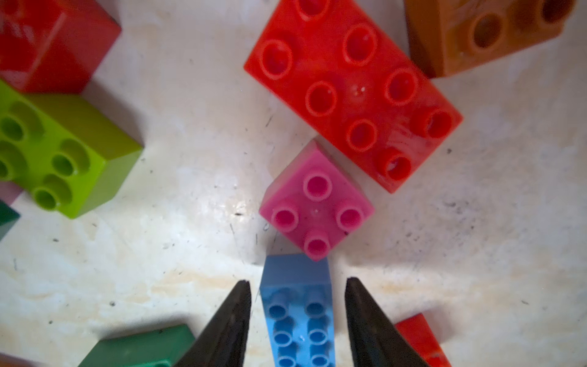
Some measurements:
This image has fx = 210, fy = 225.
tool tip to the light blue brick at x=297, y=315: 7 mm
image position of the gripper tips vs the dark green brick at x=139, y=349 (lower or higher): higher
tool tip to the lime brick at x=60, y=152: 101 mm
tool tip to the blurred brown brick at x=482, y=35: 109 mm
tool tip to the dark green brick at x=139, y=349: 100 mm
